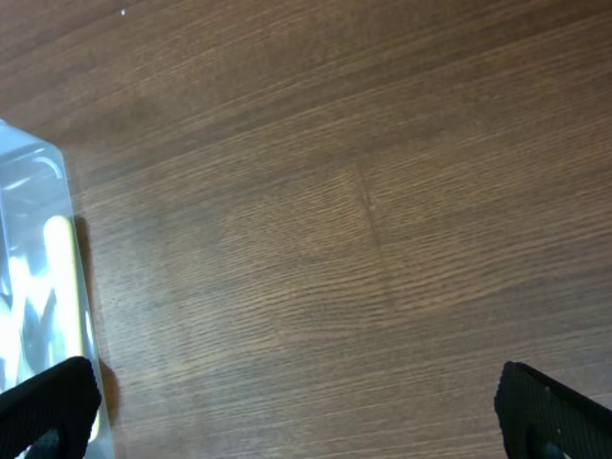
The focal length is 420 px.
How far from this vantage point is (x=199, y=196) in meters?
0.284

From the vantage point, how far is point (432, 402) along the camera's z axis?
0.240 metres

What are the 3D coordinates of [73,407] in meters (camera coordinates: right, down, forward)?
(-0.049, 0.037, 0.085)

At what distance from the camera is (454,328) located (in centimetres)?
24.2

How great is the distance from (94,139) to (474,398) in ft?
1.021

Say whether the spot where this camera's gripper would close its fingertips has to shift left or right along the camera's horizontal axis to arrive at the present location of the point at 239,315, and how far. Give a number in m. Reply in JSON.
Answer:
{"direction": "left", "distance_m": 0.041}

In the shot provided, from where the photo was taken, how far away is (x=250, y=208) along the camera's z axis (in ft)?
0.906

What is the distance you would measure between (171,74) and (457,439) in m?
0.304

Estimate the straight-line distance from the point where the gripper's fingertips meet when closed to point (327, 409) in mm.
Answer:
174

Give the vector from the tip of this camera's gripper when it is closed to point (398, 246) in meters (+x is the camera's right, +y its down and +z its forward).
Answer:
(0.059, -0.024, 0.159)

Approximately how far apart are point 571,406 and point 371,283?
18.3 centimetres

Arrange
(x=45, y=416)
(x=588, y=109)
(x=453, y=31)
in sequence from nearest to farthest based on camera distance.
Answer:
(x=45, y=416) < (x=588, y=109) < (x=453, y=31)

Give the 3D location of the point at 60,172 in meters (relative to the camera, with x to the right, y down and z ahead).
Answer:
(-0.186, -0.043, 0.306)

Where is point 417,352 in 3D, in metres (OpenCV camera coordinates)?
(0.066, 0.072, 0.245)

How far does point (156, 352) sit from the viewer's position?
27.7 centimetres

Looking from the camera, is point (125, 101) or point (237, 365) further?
point (125, 101)

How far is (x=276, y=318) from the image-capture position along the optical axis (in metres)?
0.264

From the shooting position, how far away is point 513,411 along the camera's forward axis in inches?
3.50

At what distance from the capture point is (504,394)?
0.093 m

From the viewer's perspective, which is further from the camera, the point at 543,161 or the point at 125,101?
the point at 125,101

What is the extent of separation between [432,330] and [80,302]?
0.237m

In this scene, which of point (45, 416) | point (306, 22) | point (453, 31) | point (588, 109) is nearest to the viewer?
point (45, 416)

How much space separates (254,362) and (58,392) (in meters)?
0.192

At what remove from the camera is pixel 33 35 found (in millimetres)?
331

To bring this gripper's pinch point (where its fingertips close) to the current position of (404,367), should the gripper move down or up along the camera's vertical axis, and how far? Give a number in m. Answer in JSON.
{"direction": "down", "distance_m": 0.047}

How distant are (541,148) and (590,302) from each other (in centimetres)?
9.1

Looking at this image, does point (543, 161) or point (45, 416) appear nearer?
point (45, 416)
